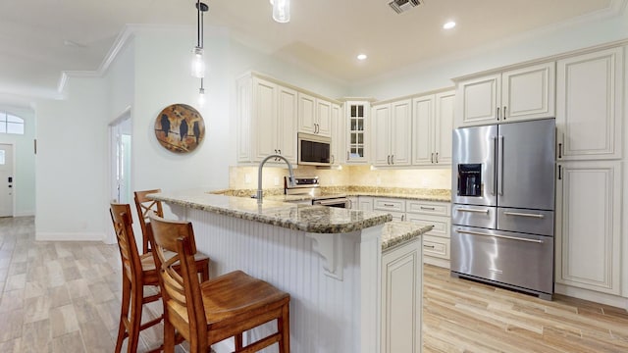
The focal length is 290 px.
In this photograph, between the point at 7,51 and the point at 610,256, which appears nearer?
the point at 610,256

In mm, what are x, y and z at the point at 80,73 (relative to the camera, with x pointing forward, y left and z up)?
(4922, 4010, 1781)

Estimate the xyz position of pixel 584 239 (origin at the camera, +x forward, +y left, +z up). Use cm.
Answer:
(273, -258, -60)

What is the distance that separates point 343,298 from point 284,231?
0.43 meters

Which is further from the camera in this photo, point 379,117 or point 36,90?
point 36,90

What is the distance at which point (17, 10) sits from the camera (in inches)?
119

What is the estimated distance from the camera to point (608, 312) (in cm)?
254

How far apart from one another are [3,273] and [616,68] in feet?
22.4

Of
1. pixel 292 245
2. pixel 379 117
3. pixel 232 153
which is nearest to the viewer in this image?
pixel 292 245

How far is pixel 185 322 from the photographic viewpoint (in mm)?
1116

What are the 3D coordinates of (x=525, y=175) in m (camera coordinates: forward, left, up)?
(2.85, -2.11, 0.01)

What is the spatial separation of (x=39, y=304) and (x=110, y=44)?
3196 millimetres

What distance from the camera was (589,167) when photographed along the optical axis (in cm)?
272

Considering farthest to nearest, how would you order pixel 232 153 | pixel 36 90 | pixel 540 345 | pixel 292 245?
pixel 36 90, pixel 232 153, pixel 540 345, pixel 292 245

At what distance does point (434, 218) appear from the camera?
3746mm

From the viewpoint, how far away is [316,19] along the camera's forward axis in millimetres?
3164

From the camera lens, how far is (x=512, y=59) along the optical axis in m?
3.62

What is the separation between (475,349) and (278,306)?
5.29 ft

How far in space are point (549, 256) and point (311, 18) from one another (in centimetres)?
343

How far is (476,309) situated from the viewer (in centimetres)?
257

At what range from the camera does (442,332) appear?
86.5 inches

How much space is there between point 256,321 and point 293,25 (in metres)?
3.18

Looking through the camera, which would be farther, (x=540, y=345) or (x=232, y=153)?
(x=232, y=153)
